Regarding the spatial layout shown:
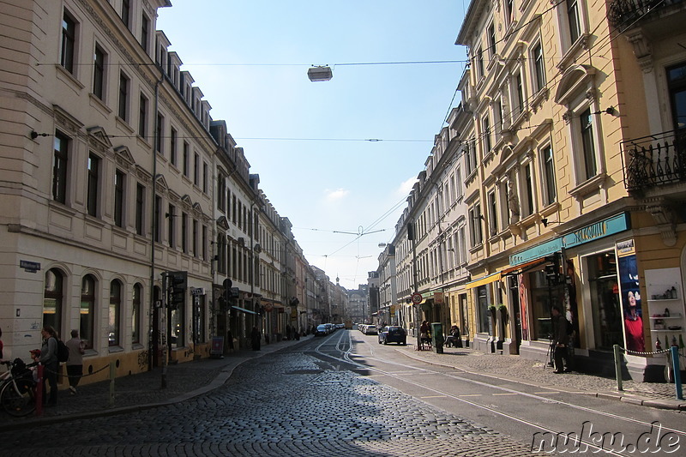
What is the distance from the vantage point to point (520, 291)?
74.9 feet

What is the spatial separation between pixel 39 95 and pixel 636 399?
51.5 feet

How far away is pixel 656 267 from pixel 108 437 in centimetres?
1268

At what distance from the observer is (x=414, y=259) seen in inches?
1383

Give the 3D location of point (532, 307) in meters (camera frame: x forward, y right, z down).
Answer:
(21.81, 7.77, 3.23)

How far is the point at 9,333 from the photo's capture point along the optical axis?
12.4 metres

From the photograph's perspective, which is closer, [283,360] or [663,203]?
[663,203]

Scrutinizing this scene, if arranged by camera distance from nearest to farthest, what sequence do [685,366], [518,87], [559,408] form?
1. [559,408]
2. [685,366]
3. [518,87]

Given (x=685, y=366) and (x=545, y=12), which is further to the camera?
(x=545, y=12)

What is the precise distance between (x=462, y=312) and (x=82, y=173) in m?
25.5

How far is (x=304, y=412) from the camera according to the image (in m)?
10.8

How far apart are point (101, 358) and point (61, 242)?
4.47m

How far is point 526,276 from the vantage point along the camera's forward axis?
22.0 metres

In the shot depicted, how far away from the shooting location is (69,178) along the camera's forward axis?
1547cm

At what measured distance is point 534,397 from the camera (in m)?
11.9

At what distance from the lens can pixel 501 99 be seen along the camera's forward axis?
24.1 metres

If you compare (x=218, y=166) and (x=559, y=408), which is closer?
(x=559, y=408)

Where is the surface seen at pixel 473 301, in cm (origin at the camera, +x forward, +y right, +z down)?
(3111, 763, 425)

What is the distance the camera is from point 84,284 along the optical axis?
16500 millimetres

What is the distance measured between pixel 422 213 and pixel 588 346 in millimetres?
35437

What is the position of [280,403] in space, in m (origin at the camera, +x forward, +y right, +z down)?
(12.23, -1.42, 4.01)

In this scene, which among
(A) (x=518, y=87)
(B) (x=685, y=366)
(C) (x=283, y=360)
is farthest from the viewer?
(C) (x=283, y=360)

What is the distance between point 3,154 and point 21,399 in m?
5.91
